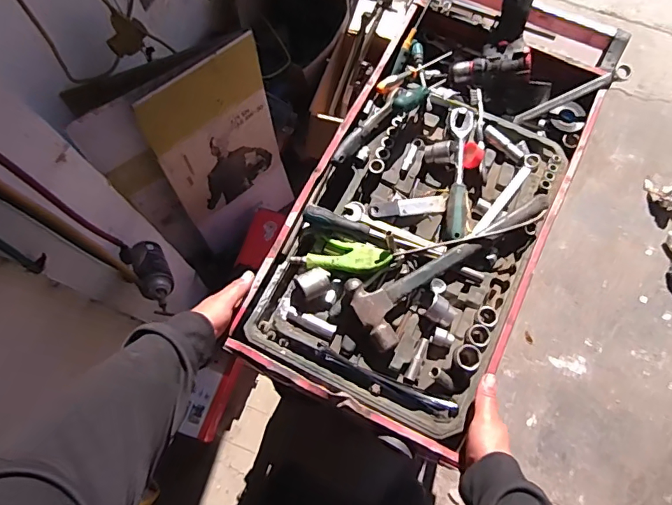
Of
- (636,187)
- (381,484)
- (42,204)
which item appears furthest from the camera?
(636,187)

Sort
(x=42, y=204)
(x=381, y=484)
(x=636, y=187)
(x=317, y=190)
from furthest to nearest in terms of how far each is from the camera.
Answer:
(x=636, y=187)
(x=381, y=484)
(x=317, y=190)
(x=42, y=204)

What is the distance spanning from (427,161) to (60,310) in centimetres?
68.8

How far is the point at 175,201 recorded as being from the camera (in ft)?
4.342

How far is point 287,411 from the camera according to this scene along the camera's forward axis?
1404mm

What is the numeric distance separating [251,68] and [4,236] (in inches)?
29.00

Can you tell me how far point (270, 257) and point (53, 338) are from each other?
44.1 cm

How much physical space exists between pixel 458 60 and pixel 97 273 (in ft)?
2.472

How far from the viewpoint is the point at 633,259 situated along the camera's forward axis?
1.571m

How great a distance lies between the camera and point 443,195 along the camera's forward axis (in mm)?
795

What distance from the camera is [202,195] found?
133.2 cm

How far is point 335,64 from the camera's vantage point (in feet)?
5.073

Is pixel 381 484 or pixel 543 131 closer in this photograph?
pixel 543 131

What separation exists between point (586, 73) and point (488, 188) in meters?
0.268

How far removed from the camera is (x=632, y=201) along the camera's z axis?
1.642 metres

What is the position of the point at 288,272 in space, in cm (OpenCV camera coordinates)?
(-7.4, 3.1, 74.1)

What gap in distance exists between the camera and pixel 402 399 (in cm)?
68.7

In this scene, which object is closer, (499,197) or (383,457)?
(499,197)

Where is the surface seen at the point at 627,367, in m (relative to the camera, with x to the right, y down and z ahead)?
(0.892, 0.352, 1.451)

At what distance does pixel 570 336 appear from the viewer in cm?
150.1

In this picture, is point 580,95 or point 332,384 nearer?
point 332,384

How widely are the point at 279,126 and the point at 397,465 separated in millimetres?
1047

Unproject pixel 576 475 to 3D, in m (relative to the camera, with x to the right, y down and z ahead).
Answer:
(0.693, 0.641, 1.362)
